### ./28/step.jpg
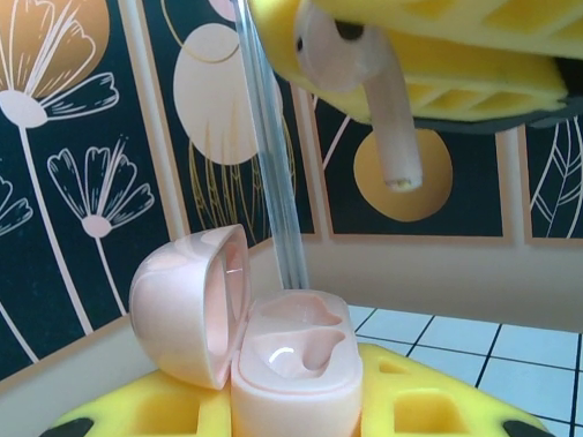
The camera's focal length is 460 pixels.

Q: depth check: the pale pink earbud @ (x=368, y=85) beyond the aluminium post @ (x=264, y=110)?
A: No.
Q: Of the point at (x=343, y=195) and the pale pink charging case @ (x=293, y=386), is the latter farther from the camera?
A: No.
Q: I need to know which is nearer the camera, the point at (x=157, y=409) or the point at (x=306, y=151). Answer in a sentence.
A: From the camera's viewpoint, the closer of the point at (x=157, y=409) and the point at (x=306, y=151) is the point at (x=157, y=409).
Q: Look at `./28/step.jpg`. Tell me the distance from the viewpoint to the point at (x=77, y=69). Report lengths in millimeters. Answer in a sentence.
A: The image puts the point at (x=77, y=69) at a depth of 590 mm.
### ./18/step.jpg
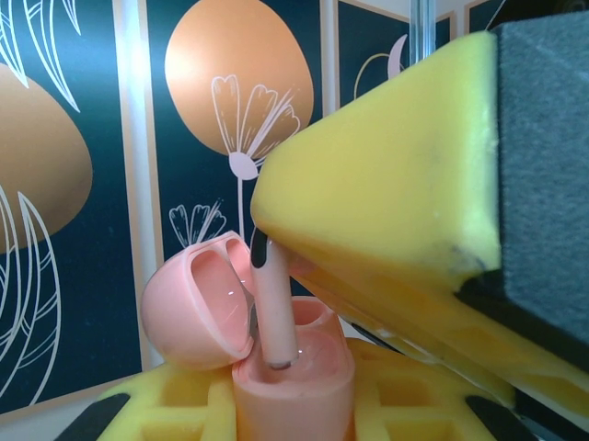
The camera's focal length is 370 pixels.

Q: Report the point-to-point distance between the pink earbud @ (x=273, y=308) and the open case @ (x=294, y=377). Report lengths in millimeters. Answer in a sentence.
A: The pink earbud @ (x=273, y=308) and the open case @ (x=294, y=377) sit about 13 mm from each other.
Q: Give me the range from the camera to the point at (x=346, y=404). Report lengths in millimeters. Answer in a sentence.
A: The distance between the camera and the point at (x=346, y=404) comes out to 60 mm.
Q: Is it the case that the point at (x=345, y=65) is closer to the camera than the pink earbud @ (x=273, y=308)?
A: No.
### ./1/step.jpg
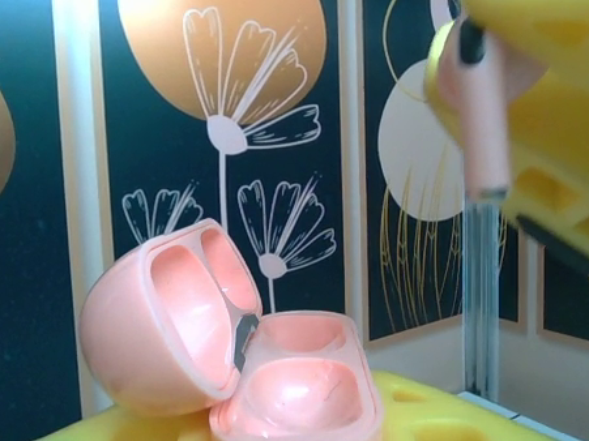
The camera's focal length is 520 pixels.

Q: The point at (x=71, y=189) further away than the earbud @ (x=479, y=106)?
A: Yes.
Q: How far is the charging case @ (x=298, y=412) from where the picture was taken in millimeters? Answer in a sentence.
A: The distance between the camera and the charging case @ (x=298, y=412) comes out to 67 mm.
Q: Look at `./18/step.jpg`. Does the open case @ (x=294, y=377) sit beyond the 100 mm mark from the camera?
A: No.
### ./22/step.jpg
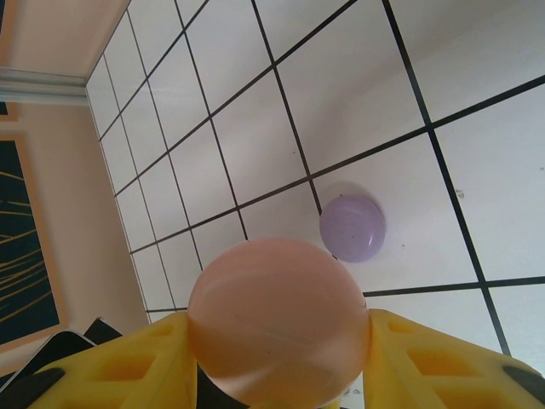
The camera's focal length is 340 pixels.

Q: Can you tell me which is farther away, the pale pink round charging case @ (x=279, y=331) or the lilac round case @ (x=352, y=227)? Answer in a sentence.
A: Of the pair the pale pink round charging case @ (x=279, y=331) and the lilac round case @ (x=352, y=227), the one farther out is the lilac round case.
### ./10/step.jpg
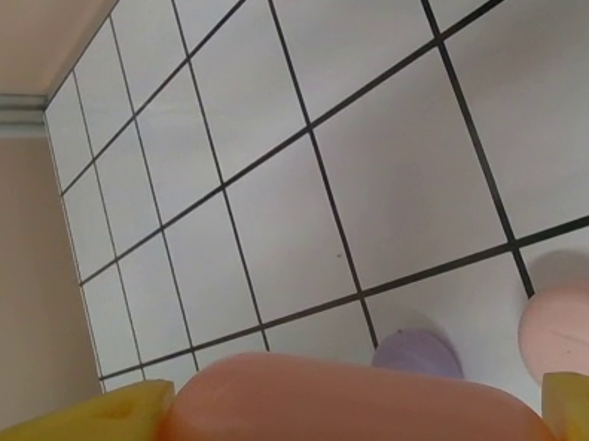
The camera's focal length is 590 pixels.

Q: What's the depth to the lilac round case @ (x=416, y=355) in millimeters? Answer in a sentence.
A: From the viewpoint of this photo, the lilac round case @ (x=416, y=355) is 272 mm away.
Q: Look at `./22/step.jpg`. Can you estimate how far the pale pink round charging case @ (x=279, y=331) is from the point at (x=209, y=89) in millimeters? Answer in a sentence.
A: Measured in 3D, the distance from the point at (x=209, y=89) to the pale pink round charging case @ (x=279, y=331) is 312 mm.
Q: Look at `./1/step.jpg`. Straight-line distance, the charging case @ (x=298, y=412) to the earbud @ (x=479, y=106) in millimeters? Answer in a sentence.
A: A string stretched from the charging case @ (x=298, y=412) to the earbud @ (x=479, y=106) would measure 45 mm.
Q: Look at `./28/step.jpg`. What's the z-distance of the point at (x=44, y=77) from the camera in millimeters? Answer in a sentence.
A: The distance between the lens and the point at (x=44, y=77) is 555 mm.
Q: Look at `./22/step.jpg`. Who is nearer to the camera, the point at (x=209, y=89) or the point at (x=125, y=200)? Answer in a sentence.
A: In the depth comparison of the point at (x=209, y=89) and the point at (x=125, y=200), the closer one is the point at (x=209, y=89).
